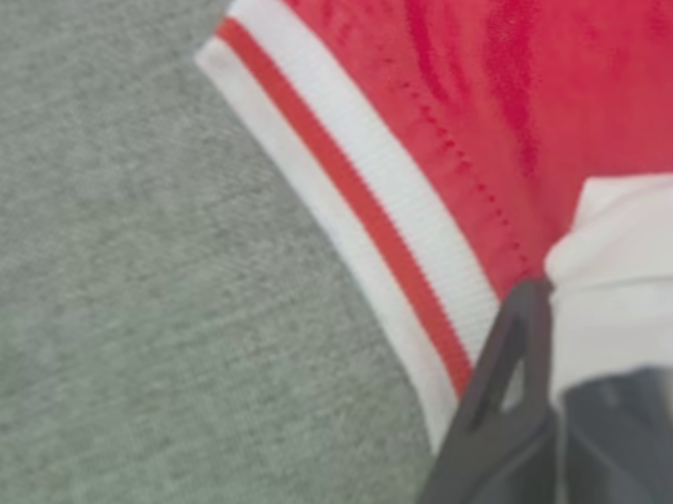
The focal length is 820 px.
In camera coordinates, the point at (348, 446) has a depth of 9.9 centimetres.
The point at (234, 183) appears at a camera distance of 11.5 centimetres.
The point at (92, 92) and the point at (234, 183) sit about 2.7 centimetres from each other.
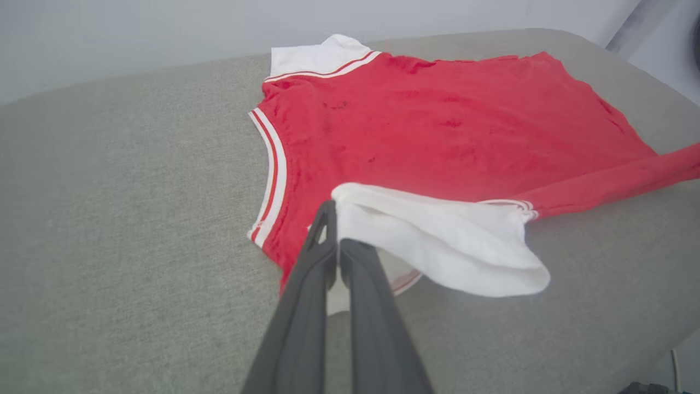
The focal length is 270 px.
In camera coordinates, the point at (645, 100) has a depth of 38.6 centimetres.
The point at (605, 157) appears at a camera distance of 28.8 centimetres.
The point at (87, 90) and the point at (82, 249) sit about 26.0 centimetres from each other.
